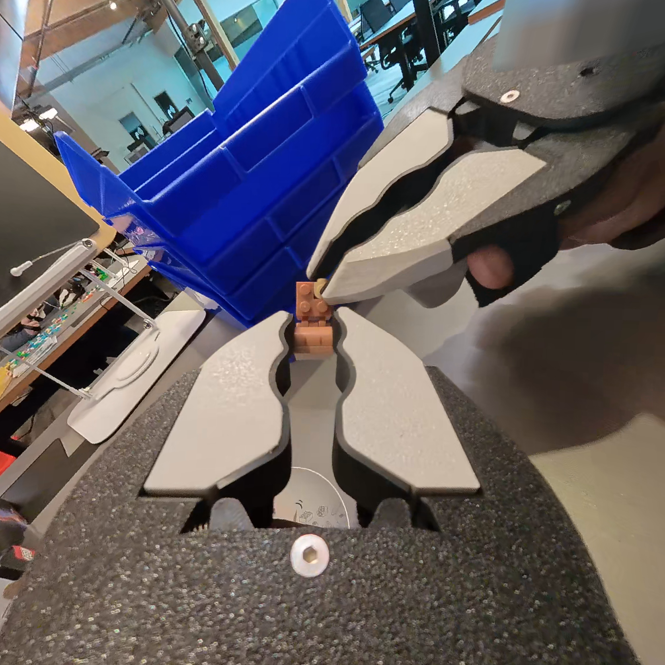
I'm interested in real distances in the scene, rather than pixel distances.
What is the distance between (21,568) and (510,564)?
31.4cm

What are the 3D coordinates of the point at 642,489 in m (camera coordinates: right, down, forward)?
(0.134, 0.068, 0.147)

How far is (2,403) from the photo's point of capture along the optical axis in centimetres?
113.9

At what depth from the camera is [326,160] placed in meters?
0.26

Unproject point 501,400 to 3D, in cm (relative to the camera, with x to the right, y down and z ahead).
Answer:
(10.1, 4.1, 20.0)

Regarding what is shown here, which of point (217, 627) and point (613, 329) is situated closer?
point (217, 627)

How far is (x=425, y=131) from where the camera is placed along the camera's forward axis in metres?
0.15

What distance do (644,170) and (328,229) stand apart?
130 mm

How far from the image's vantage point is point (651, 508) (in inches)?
5.61

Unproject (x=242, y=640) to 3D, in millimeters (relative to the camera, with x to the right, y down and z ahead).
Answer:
(-12, 40, 40)

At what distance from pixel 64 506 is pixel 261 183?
0.720ft

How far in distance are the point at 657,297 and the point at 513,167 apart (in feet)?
0.51

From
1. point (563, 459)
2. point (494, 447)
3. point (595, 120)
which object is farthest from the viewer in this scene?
point (563, 459)

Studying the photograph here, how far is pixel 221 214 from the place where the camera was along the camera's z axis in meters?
0.22

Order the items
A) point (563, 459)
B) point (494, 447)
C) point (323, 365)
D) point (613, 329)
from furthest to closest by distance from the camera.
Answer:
point (323, 365)
point (613, 329)
point (563, 459)
point (494, 447)

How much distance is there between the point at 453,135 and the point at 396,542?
150 mm

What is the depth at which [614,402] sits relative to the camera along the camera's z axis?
0.572ft

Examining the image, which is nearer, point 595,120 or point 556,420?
point 595,120

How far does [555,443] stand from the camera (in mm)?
173

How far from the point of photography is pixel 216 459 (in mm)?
67

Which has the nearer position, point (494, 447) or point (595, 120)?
point (494, 447)

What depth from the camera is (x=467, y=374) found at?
22.2 cm

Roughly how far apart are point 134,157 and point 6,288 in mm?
3063
